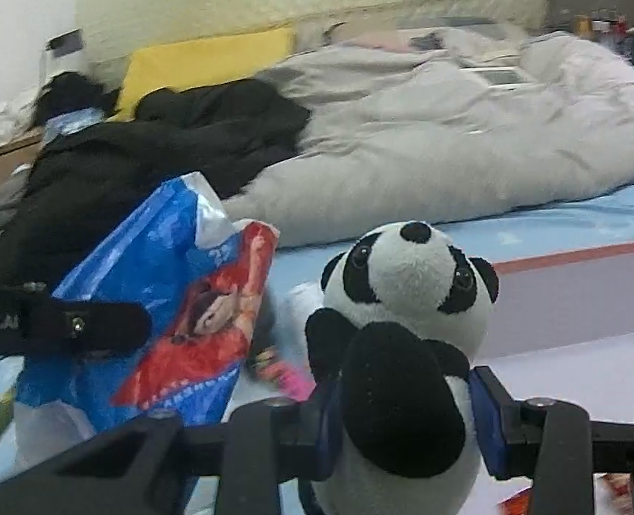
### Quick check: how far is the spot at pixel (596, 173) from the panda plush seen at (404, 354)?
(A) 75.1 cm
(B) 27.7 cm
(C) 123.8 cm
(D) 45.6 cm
A

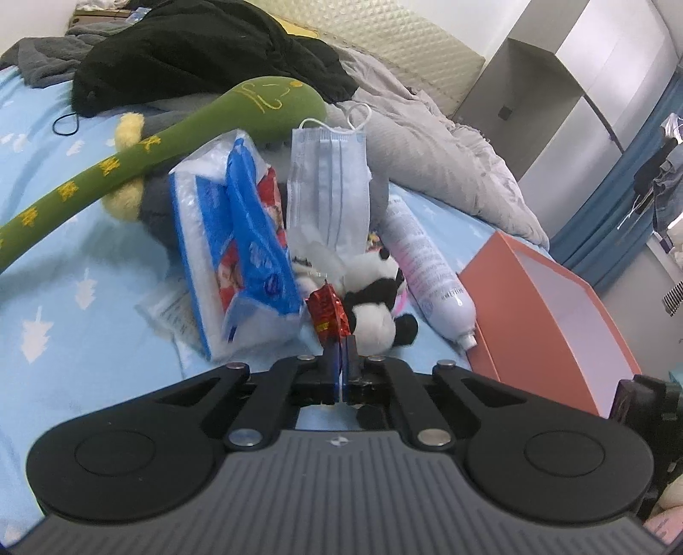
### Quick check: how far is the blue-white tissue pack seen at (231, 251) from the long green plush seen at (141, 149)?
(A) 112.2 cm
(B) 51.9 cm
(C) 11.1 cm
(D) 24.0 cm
C

